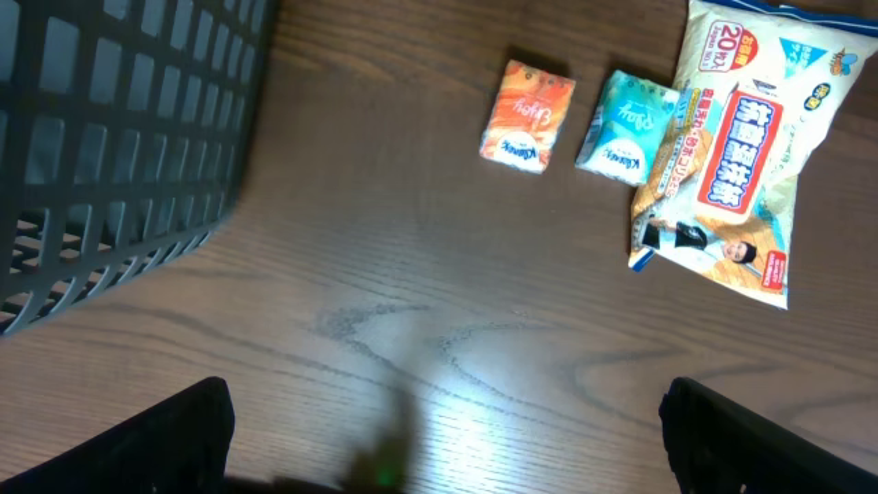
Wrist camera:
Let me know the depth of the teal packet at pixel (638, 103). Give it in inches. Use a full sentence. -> Seen from the camera, the teal packet at pixel (638, 103) lies at a depth of 12.8in.
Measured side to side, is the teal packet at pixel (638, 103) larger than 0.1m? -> No.
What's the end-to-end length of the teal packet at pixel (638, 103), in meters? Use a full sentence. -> A ruler laid along the teal packet at pixel (638, 103) would read about 0.073m.
